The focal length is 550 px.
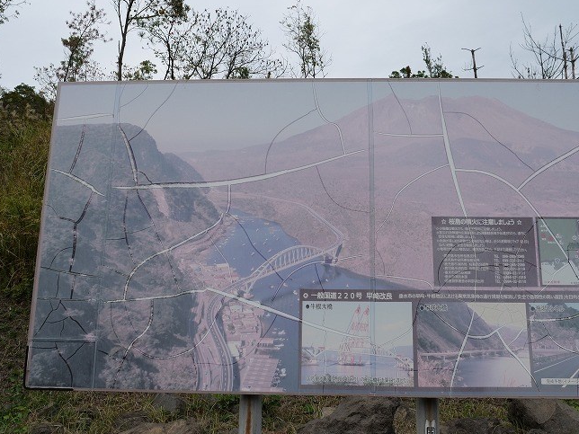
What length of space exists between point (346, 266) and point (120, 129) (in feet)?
5.16

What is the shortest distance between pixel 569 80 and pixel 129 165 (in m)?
2.66

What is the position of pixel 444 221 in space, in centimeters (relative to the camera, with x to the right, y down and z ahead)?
(86, 3, 302)

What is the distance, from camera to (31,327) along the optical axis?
10.2ft

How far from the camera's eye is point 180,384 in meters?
2.96

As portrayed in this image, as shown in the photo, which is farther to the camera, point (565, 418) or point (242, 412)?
point (565, 418)

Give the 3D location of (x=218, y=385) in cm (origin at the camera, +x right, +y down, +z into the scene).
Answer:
(-38, 91, 294)

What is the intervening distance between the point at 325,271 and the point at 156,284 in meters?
0.94

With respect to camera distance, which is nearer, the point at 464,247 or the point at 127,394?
the point at 464,247

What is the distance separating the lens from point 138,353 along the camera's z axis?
3017 millimetres

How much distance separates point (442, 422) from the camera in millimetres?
5536

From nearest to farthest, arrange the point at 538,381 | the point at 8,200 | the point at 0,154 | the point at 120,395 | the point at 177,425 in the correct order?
1. the point at 538,381
2. the point at 177,425
3. the point at 120,395
4. the point at 8,200
5. the point at 0,154

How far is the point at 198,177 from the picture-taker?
3.22 m

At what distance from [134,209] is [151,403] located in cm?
344

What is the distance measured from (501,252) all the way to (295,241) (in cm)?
113

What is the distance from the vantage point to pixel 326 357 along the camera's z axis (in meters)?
2.89

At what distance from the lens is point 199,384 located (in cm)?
295

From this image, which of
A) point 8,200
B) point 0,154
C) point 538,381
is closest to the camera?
point 538,381

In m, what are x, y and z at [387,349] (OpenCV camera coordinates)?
(0.52, 0.70, 2.88)

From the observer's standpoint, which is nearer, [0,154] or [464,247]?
[464,247]

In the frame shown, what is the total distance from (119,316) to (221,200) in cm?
86

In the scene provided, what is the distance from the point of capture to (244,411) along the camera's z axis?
9.99ft

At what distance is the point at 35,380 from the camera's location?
3.08 meters
